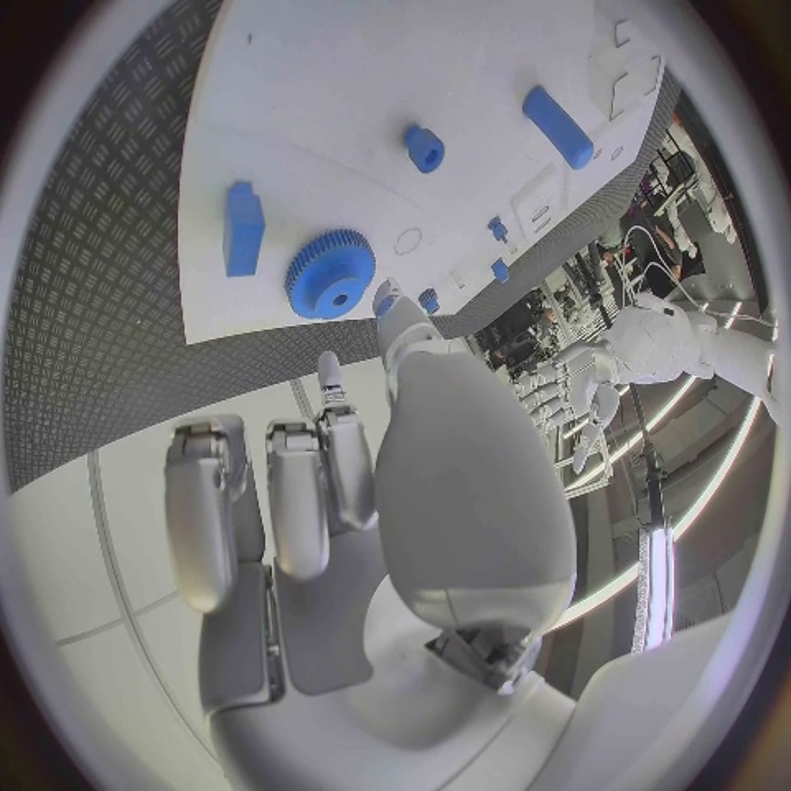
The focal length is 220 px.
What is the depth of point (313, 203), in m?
0.092
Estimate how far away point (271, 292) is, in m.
0.129
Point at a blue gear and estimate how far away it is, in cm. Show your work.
Location: (333, 271)
Edge pixels: (294, 311), (364, 241)
Size in the image = sqrt((364 - 294)^2 + (311 - 241)^2) = 99 px
Real size: about 5.8 cm
Distance from the camera = focal length * real size / size in the image = 220 * 5.8 / 99 = 12.9 cm
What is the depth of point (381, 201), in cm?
11.3
